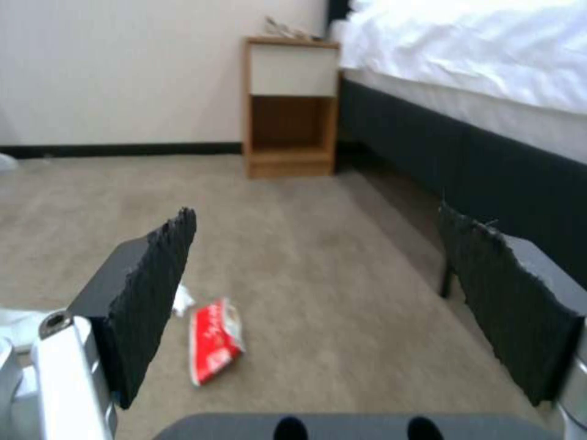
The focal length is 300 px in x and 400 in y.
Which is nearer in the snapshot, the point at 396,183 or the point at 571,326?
the point at 571,326

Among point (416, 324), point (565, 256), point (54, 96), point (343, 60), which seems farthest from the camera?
point (54, 96)

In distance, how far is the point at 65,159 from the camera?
141.1cm

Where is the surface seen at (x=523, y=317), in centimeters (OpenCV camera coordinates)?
(6.4, 2.1, 8.3)

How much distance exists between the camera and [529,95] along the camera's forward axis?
19.76 inches

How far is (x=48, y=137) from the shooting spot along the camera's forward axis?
138.9cm

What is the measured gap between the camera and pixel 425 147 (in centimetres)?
79.9

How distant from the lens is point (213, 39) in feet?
4.564

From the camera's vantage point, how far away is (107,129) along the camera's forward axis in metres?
1.427

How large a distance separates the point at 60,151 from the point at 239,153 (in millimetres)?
841

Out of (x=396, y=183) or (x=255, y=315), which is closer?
(x=255, y=315)

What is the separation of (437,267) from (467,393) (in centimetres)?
35.7

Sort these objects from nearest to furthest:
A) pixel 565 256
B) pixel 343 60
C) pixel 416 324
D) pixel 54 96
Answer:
pixel 565 256, pixel 416 324, pixel 343 60, pixel 54 96

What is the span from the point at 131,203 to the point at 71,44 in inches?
25.61

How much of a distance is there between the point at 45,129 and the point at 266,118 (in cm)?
102.3

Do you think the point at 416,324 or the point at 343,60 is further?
the point at 343,60

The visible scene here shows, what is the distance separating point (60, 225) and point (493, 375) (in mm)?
1230

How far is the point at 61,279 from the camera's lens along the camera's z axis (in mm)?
759

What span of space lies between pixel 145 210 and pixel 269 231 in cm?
46.0

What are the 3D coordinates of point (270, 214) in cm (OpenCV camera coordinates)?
(-8.6, -1.2, 109.0)

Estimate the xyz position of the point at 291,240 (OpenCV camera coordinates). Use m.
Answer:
(-0.010, 0.051, 0.962)

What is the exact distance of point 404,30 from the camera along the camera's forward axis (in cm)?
82.2

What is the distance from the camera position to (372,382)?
572 millimetres
